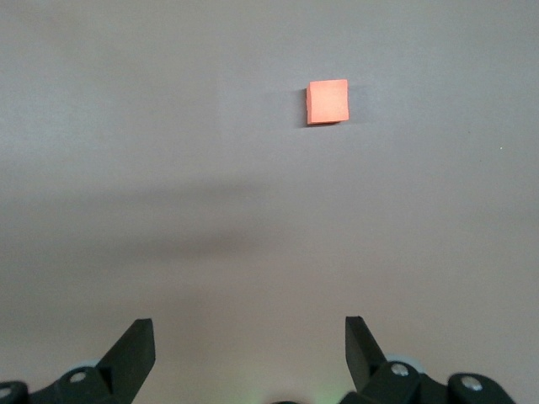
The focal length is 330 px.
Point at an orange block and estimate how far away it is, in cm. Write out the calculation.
Location: (328, 94)
Endpoints: (326, 80), (328, 122)
Size in the image = sqrt((328 - 326)^2 + (122 - 80)^2) = 42 px
Real size: about 6.8 cm
Depth = focal length * real size / size in the image = 330 * 6.8 / 42 = 53.4 cm
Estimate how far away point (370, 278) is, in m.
0.627
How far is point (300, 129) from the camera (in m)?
0.581
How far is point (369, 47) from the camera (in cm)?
55.2
